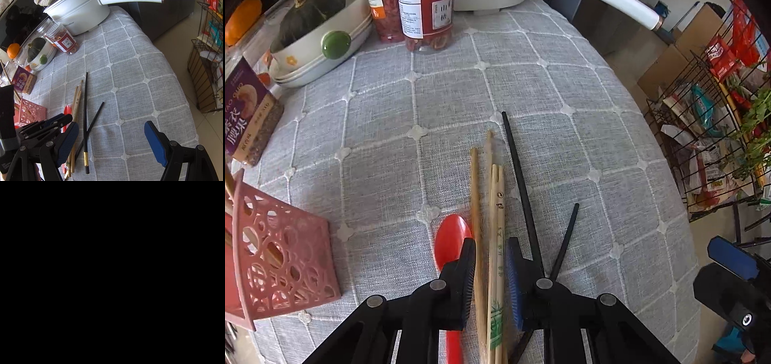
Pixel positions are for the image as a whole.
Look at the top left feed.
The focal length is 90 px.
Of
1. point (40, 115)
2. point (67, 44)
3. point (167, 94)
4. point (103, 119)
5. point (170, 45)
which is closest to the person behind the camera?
point (167, 94)

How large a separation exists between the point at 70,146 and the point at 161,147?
8.4 centimetres

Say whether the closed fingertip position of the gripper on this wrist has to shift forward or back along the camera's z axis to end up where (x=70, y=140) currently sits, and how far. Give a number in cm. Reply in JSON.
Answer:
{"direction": "back", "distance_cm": 4.0}

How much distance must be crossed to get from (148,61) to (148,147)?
18.4cm

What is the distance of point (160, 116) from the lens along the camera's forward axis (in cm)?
17.3

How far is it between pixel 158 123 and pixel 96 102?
0.141 m

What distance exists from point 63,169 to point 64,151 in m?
0.214

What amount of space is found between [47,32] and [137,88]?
0.307 m

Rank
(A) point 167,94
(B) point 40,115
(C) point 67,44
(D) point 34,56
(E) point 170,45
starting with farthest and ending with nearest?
(E) point 170,45 > (D) point 34,56 > (C) point 67,44 > (B) point 40,115 > (A) point 167,94

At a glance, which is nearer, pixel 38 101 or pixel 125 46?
pixel 125 46

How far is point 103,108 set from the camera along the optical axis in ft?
0.725

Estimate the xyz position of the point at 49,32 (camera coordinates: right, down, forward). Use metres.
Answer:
(-0.191, -0.187, 0.227)

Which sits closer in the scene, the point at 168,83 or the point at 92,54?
the point at 168,83

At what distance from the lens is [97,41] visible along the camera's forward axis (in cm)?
30.0

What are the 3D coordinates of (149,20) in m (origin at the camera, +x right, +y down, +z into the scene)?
(0.192, -0.379, 0.400)

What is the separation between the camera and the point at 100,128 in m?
0.206

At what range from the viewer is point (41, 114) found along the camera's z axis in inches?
10.26

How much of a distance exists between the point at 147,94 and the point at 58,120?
0.177m

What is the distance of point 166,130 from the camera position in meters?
0.160

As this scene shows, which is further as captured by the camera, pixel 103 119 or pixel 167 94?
pixel 103 119

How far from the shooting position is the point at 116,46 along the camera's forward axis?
0.266 m

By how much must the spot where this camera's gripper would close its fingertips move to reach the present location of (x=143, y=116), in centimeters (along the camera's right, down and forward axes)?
(5.9, 0.7, 5.6)

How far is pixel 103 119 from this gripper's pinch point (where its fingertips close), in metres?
0.087

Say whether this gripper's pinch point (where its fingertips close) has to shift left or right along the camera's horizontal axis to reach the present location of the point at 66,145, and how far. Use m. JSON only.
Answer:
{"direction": "left", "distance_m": 0.043}

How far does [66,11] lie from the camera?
22.5 cm

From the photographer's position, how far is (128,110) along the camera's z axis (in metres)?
0.200

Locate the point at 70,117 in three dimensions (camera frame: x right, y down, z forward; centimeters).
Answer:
(-8.5, 5.0, 19.6)
